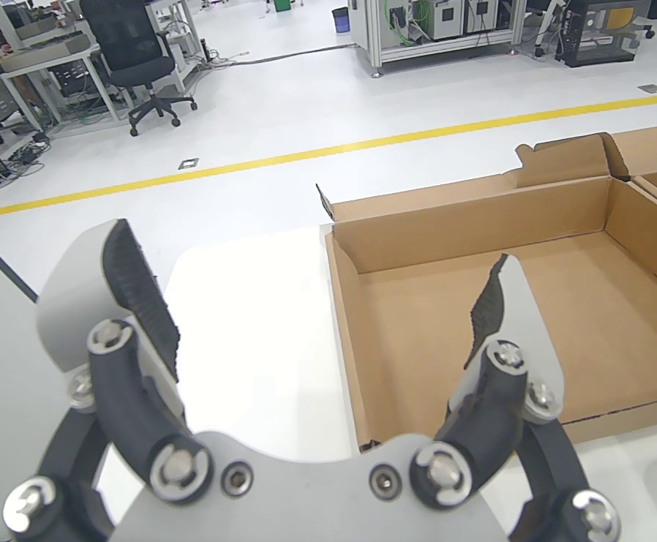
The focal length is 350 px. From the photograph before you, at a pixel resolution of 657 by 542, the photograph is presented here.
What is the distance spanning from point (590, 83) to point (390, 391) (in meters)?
2.880

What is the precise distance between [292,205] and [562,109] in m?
1.726

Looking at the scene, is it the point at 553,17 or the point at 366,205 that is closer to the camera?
the point at 366,205

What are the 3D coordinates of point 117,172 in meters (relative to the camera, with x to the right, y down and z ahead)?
(-1.482, -0.681, 2.303)

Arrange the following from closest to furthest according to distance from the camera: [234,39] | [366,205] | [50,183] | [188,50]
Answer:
[366,205], [50,183], [188,50], [234,39]

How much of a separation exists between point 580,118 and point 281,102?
2032 mm

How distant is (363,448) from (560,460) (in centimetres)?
16.6

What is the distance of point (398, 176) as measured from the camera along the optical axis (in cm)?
178.5

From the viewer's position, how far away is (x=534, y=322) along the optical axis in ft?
0.326

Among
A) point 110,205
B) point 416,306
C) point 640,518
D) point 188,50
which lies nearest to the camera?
point 640,518

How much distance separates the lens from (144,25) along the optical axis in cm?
244.4

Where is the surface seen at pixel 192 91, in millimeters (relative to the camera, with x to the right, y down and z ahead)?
(-1367, -1792, 3263)

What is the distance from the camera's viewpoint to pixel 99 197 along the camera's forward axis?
210.7cm

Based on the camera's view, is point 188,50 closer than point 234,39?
Yes

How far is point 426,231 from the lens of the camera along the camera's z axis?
390mm

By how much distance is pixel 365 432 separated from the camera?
0.739ft

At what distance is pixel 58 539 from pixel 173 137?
2.945 meters

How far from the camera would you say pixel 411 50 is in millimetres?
2678

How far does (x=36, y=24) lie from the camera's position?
300.9 centimetres

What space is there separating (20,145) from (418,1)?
3.792m

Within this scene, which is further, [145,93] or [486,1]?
[145,93]

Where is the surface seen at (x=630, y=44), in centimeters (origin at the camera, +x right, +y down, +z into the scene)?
(224.7, -165.7, 237.9)

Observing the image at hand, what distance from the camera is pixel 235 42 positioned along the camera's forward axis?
4162 millimetres
